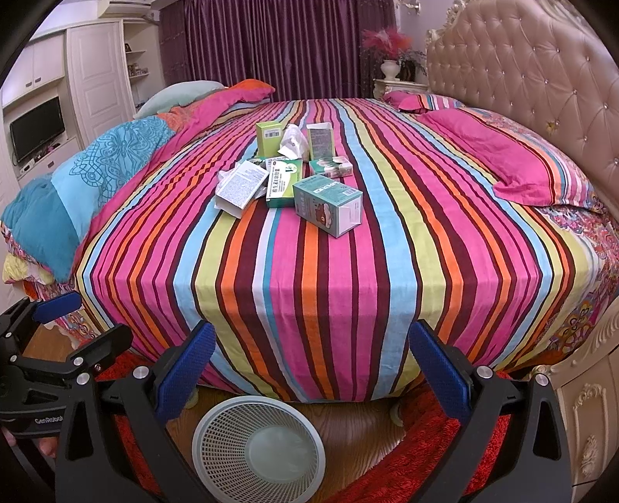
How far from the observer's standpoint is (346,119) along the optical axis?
2.599 ft

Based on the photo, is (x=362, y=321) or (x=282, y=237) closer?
(x=362, y=321)

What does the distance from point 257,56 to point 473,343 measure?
3.134 metres

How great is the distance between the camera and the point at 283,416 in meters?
0.412

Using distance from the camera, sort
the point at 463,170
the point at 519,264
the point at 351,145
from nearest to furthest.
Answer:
1. the point at 519,264
2. the point at 463,170
3. the point at 351,145

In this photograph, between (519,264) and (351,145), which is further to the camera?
(351,145)

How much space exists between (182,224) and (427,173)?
0.466 m

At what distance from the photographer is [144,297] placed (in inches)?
11.24

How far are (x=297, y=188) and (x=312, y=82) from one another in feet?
9.035

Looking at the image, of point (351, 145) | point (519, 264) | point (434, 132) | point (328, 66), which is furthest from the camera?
point (328, 66)

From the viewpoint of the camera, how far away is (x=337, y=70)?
2173mm

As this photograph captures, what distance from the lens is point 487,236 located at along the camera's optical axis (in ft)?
0.892

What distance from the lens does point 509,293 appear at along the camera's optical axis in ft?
0.746

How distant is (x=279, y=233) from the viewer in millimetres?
308

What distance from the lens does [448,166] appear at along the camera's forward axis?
1.455 feet

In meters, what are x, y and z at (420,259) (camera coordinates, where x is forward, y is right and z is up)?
(0.262, 0.131, -0.009)

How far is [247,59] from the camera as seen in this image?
206.9 centimetres

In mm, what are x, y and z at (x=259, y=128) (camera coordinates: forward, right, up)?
(455, -107, 264)

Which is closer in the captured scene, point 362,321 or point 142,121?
point 362,321

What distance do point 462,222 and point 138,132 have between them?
2.916ft

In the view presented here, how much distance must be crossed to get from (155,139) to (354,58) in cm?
255.8

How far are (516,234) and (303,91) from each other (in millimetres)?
2852

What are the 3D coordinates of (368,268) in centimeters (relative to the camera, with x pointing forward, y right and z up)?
(26.2, 6.6, -1.9)
